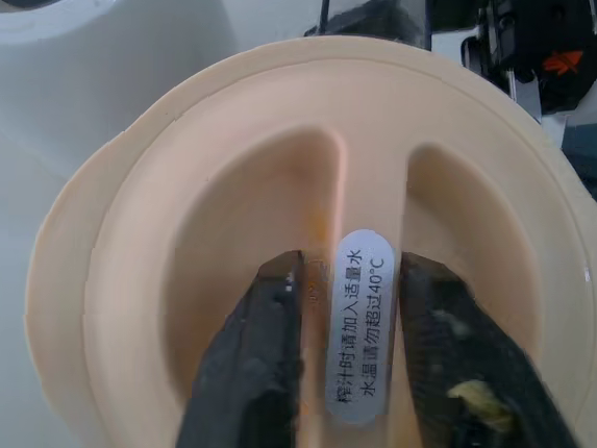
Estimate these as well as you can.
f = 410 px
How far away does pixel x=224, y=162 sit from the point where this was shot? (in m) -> Its depth is about 0.100 m.
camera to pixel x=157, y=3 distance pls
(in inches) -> Roughly 5.7 in from the viewpoint.
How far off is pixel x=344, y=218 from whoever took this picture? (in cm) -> 9.5 cm from the camera.
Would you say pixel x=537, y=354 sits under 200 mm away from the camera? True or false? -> True.
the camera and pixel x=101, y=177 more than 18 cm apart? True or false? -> False.
